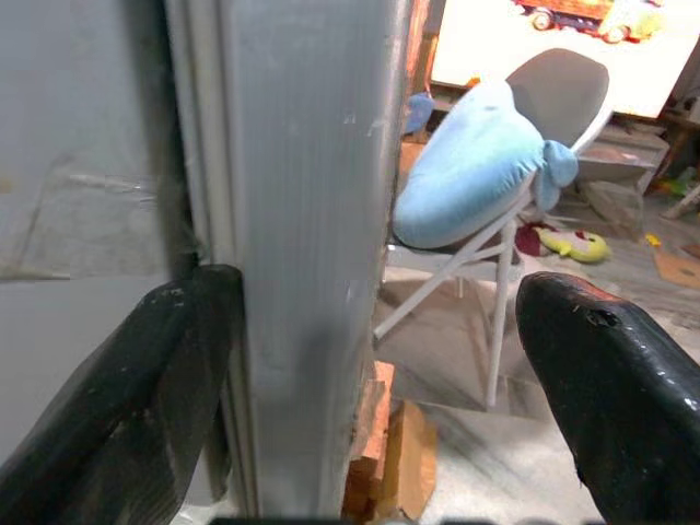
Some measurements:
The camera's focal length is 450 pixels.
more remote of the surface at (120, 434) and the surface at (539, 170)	The surface at (539, 170).
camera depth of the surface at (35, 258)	9.4 cm.
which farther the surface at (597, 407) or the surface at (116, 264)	The surface at (116, 264).
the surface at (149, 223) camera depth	9.1 cm.
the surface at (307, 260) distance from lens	9.3 cm.
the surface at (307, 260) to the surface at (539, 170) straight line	66.2 cm.
